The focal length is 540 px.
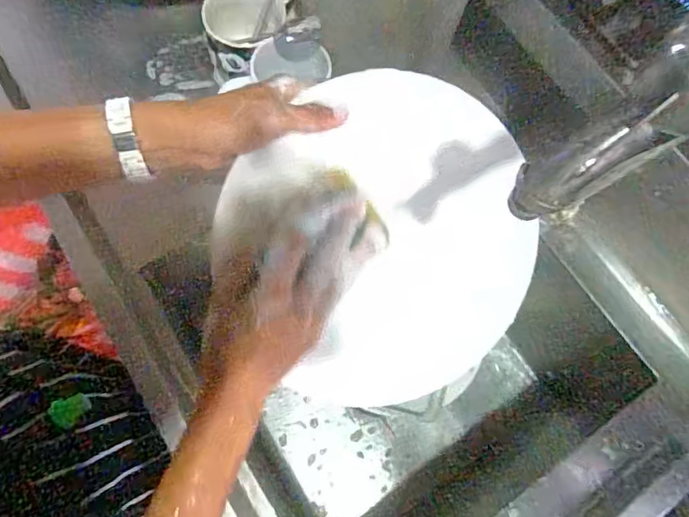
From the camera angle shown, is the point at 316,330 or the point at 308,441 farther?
the point at 308,441

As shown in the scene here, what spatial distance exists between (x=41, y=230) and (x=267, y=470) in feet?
2.431

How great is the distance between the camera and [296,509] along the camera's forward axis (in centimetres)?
72.7

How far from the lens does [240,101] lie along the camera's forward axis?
1.154ft

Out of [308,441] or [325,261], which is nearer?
[325,261]

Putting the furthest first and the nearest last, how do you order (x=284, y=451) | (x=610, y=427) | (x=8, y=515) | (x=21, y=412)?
(x=284, y=451) → (x=610, y=427) → (x=21, y=412) → (x=8, y=515)

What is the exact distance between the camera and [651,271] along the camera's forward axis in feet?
1.891

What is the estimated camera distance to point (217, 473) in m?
0.363

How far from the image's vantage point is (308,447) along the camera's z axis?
2.464ft

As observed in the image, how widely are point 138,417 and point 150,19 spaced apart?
19.80 inches

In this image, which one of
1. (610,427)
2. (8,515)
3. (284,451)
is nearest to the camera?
(8,515)

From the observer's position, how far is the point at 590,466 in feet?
1.701

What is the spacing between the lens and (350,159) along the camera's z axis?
0.409 metres

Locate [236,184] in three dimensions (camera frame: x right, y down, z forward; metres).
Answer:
(-0.077, -0.053, 0.381)

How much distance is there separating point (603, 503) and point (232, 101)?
1.575 ft

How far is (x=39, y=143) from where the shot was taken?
339 millimetres

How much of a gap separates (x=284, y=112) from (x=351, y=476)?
54.9cm

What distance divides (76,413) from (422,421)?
0.485m

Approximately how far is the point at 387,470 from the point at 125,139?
58.0cm

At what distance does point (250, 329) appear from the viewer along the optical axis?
1.228 feet

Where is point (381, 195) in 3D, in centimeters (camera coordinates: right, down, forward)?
(2.9, -5.0, 42.6)

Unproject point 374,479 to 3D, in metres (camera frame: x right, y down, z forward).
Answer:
(0.041, 0.296, 0.744)

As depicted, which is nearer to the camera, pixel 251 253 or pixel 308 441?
pixel 251 253
